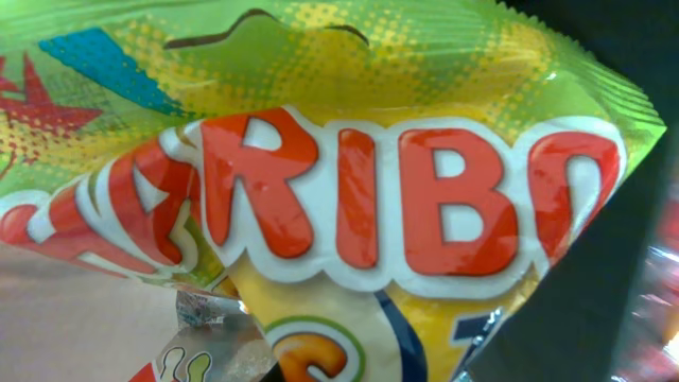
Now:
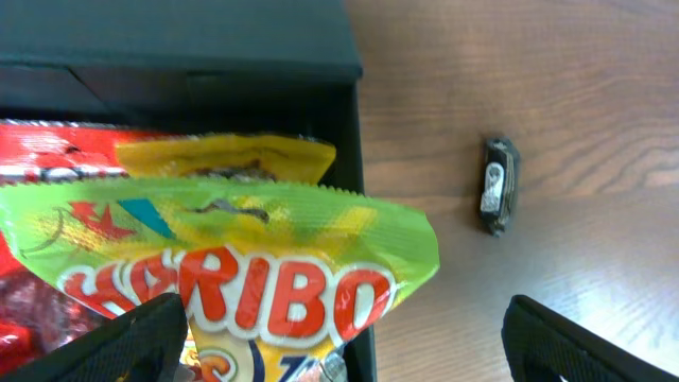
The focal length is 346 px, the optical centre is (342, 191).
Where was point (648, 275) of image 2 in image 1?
out of view
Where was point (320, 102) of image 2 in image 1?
out of view
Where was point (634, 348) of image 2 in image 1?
out of view
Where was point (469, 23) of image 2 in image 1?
out of view
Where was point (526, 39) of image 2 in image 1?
out of view
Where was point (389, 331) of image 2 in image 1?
out of view
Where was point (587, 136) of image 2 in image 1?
out of view
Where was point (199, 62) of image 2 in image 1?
out of view
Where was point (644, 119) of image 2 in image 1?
out of view
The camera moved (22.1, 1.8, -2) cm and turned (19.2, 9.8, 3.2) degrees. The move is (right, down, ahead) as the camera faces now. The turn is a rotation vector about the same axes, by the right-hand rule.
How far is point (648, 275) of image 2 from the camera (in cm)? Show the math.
Match in image 1: out of view, so can't triangulate
Depth ≈ 37.6 cm
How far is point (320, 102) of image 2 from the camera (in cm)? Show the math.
Match in image 1: out of view, so can't triangulate
Depth ≈ 19.6 cm
